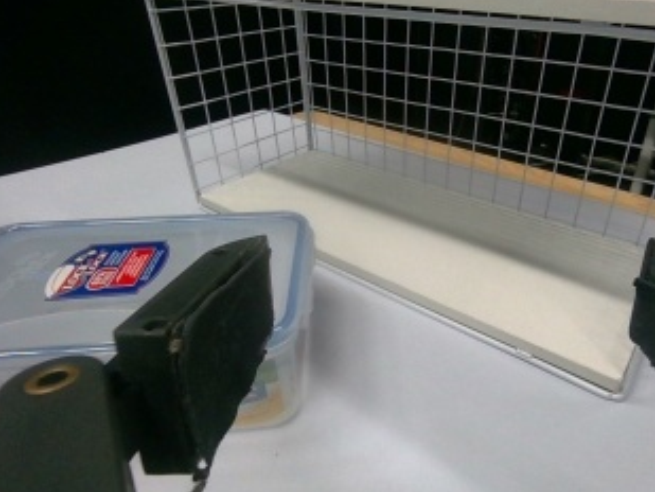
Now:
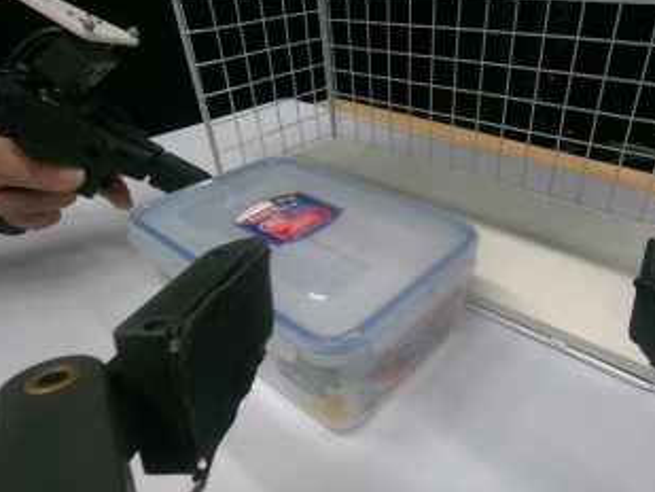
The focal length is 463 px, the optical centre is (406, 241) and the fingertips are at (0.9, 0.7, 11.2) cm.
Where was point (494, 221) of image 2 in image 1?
[465, 235]
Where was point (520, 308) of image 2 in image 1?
[488, 320]
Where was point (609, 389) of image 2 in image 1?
[568, 397]
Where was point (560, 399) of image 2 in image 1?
[523, 408]
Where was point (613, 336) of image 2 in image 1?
[576, 347]
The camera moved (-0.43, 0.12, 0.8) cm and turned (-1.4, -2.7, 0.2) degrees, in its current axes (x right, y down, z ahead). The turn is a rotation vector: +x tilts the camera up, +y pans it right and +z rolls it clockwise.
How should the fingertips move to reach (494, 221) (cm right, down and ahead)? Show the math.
Match in image 1: (465, 235)
Lens distortion: small
With the camera's turn undone = (465, 235) rotated by (1.4, 2.7, -0.2) degrees = (487, 223)
Disparity in x = 487 − 494 = -7 px, too small to triangulate
Estimated depth ≈ 37.3 cm
Right of the camera = (x − centre x) × depth / focal length = (494 − 406) × 37.3 / 463 = 7.1 cm
Down from the camera = (y − centre y) × depth / focal length = (221 − 241) × 37.3 / 463 = -1.6 cm
Offset = (right, down, depth) − fingertips = (7.1, -1.6, 37.3) − (0.9, 0.7, 11.2) = (6.2, -2.3, 26.1) cm
Is that point where the fingertips would close? no
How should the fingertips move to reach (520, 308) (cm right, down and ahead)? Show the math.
Match in image 1: (488, 320)
Lens distortion: small
With the camera's turn undone = (488, 320) rotated by (1.4, 2.7, -0.2) degrees = (511, 309)
Disparity in x = 511 − 520 = -9 px, too small to triangulate
Estimated depth ≈ 28.6 cm
Right of the camera = (x − centre x) × depth / focal length = (520 − 406) × 28.6 / 463 = 7.0 cm
Down from the camera = (y − centre y) × depth / focal length = (308 − 241) × 28.6 / 463 = 4.1 cm
Offset = (right, down, depth) − fingertips = (7.0, 4.1, 28.6) − (0.9, 0.7, 11.2) = (6.1, 3.4, 17.4) cm
Is that point where the fingertips would close? no
